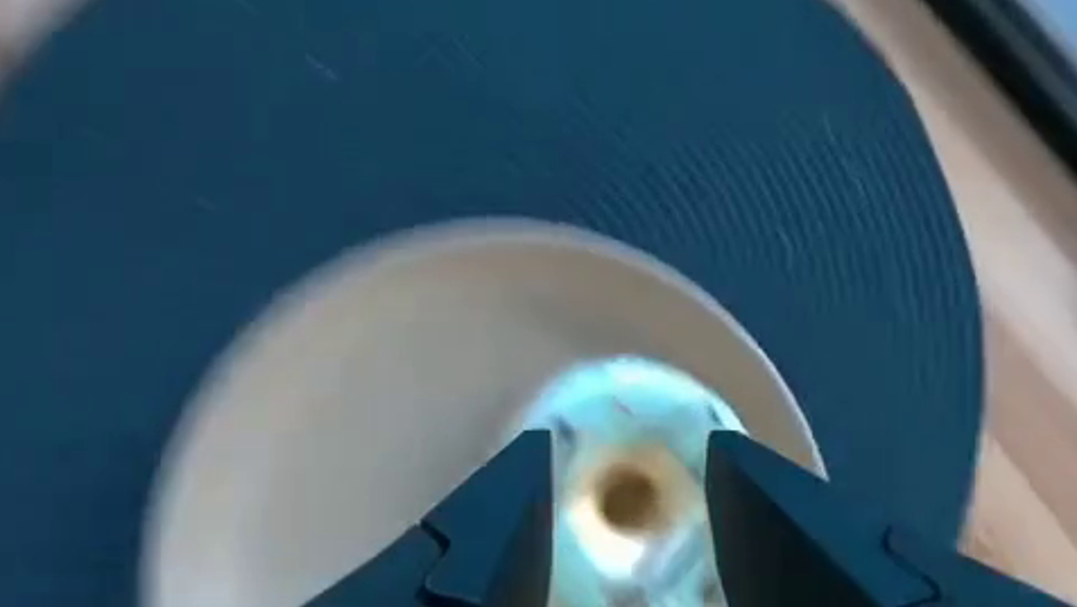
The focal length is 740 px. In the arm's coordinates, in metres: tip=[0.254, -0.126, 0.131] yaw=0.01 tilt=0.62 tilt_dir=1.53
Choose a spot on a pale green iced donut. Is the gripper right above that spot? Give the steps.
Pale green iced donut: pixel (627, 426)
Spot straight below the gripper: (599, 494)
Offset right in the image: about 0.008 m
Offset up in the image: about 0.019 m
Image right, in the arm's axes = (cos(yaw), sin(yaw)) = (cos(0.01), sin(0.01)) = (1.000, 0.010)
Image up, in the arm's axes = (-sin(yaw), cos(yaw)) = (-0.010, 1.000)
Move = offset right * image right + offset up * image up = 0.008 * (1.000, 0.010) + 0.019 * (-0.010, 1.000) = (0.008, 0.019) m
Goal = tip + move = (0.254, -0.126) + (0.008, 0.019) = (0.262, -0.107) m
Length of the move = sqrt(0.008^2 + 0.019^2) = 0.021 m
Lined up (within 0.02 m)? 0.021 >= 0.02, so no
